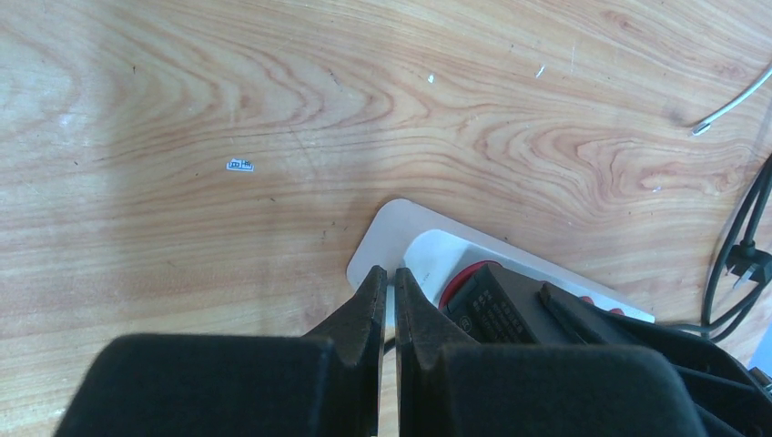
<question>What's the lateral misalignment of the plug relative to the jaws in cm? Digits only. Use signs: + is right.</question>
<answer>+35.5</answer>
<question>Please report the distance between the fingertips and the small white scrap @ (239, 164). [cm] Digits only.</question>
<answer>6.6</answer>
<question>Would the gripper still be short of the plug after advancing 21 cm in the direction it points? Reply YES or NO.</question>
<answer>NO</answer>
